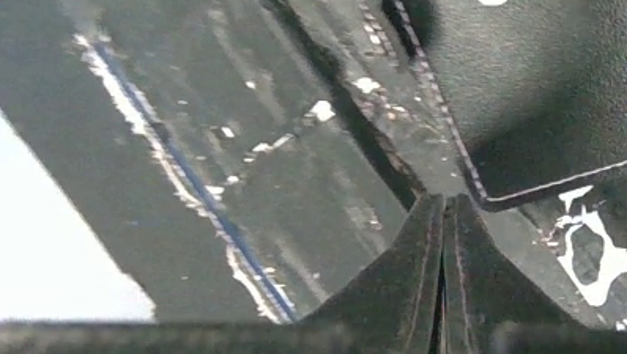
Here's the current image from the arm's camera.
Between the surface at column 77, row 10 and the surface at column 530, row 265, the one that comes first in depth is the surface at column 530, row 265.
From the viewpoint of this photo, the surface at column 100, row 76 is 9.8 inches away.
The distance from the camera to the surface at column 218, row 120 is 9.2 inches.
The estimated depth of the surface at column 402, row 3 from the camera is 5.9 inches.
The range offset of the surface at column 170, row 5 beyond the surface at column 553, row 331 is 7.7 inches.
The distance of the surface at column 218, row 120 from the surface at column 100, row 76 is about 1.8 inches.
